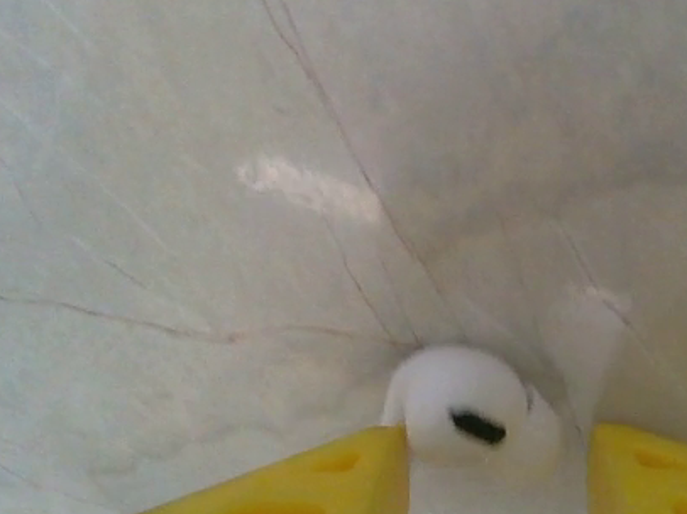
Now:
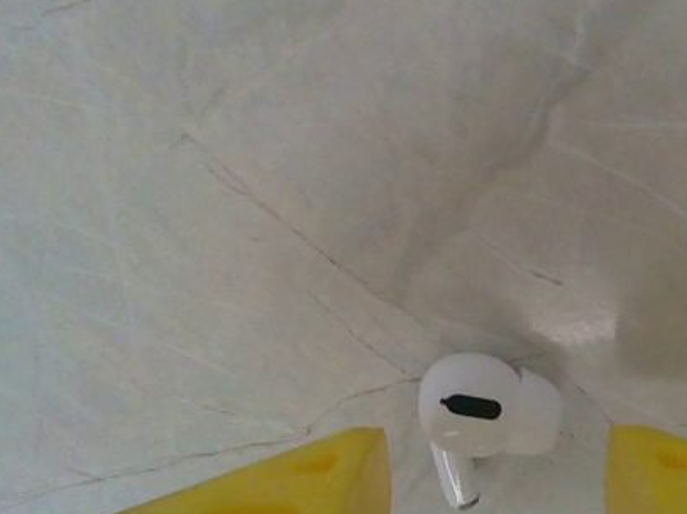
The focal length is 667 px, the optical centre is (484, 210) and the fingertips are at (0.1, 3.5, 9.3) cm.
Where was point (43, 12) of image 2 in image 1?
out of view
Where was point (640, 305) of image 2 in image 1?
out of view
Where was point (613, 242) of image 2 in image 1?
out of view
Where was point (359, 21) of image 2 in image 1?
out of view
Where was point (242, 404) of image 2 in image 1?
[159, 280]
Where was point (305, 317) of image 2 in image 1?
[296, 223]
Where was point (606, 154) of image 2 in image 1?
out of view
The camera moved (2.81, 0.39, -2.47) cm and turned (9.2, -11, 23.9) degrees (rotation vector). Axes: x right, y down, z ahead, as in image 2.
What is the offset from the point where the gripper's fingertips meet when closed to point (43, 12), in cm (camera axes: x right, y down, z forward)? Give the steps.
Match in image 1: out of view, so can't triangulate
Depth ≈ 9.9 cm
Right of the camera = (x - centre x) · depth / focal length = (43 - 484) · 9.9 / 667 = -6.5 cm
Down from the camera = (y - centre y) · depth / focal length = (12 - 210) · 9.9 / 667 = -2.9 cm
Offset = (right, down, depth) - fingertips = (-6.5, -2.9, 9.9) - (0.1, 3.5, 9.3) = (-6.6, -6.4, 0.6) cm
Would closing now pinch that exact spot? no
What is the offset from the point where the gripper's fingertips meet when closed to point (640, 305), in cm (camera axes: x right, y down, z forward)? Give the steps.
Match in image 1: out of view, so can't triangulate
Depth ≈ 9.8 cm
Right of the camera = (x - centre x) · depth / focal length = (640 - 484) · 9.8 / 667 = 2.3 cm
Down from the camera = (y - centre y) · depth / focal length = (305 - 210) · 9.8 / 667 = 1.4 cm
Offset = (right, down, depth) - fingertips = (2.3, 1.4, 9.8) - (0.1, 3.5, 9.3) = (2.2, -2.1, 0.5) cm
Would closing now pinch that exact spot? maybe
